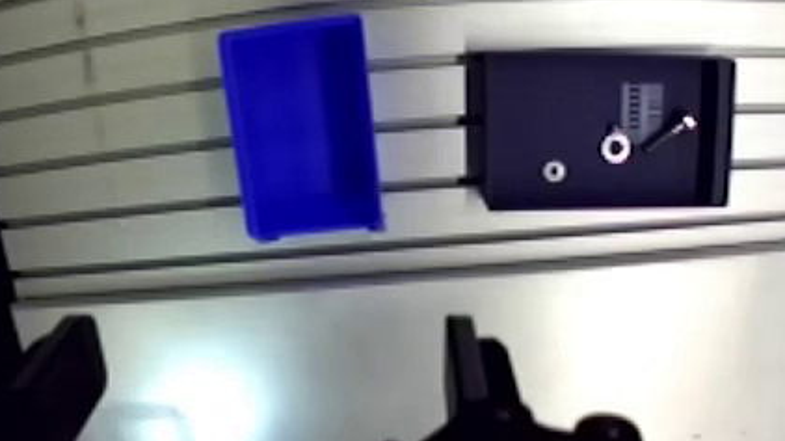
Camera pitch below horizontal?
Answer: ~76 degrees.
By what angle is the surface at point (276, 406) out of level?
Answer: ~0 degrees.
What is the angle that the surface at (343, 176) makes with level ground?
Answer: ~3 degrees.
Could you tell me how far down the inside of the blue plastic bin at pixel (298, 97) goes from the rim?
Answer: ~7 cm.
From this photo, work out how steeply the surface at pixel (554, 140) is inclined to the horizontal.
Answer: ~2 degrees.
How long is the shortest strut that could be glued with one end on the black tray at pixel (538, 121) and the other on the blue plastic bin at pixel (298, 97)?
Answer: ~7 cm.
